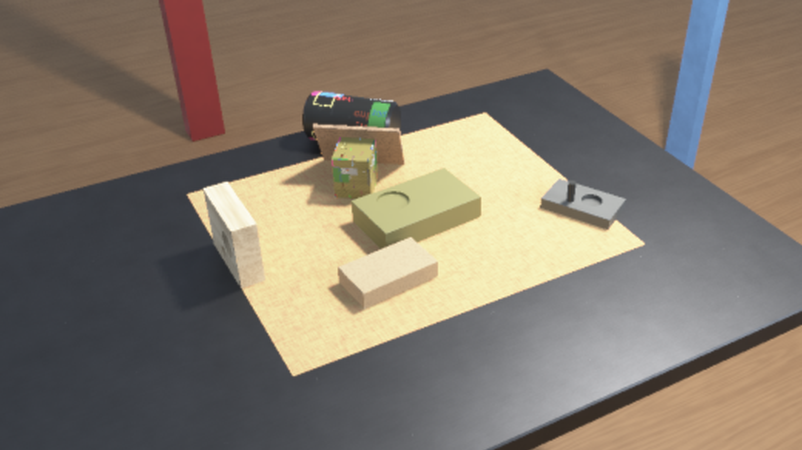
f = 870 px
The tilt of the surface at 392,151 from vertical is 29°.
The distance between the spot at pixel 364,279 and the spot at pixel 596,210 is 30.6 centimetres.
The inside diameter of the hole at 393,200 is 4.0 centimetres.
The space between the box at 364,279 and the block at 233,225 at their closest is 8.2 centimetres.
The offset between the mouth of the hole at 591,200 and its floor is 0.7 centimetres.
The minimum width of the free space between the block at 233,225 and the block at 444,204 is 13.3 centimetres.
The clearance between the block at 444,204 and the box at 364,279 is 1.1 centimetres.
